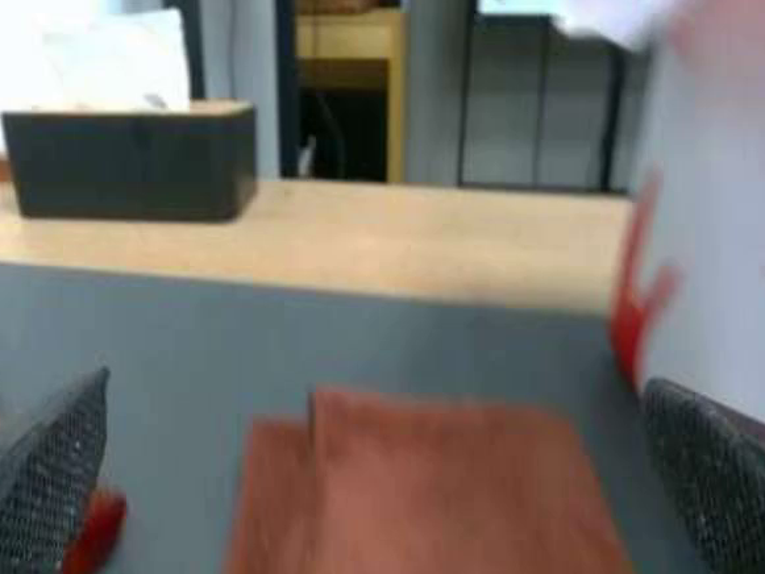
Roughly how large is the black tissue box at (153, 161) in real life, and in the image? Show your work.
True size ≈ 23.6 cm
Endpoints: (9, 161), (254, 161)
Size in pixels = 254 - 9 = 245 px
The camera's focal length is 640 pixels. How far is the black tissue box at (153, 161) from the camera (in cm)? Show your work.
Depth = focal length · true size / size in pixels = 640 · 23.6 / 245 = 61.6 cm
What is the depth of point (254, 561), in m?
0.242
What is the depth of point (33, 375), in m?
0.385
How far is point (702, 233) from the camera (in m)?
0.257
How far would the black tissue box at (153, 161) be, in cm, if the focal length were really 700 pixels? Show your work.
Depth = focal length · true size / size in pixels = 700 · 23.6 / 245 = 67.4 cm
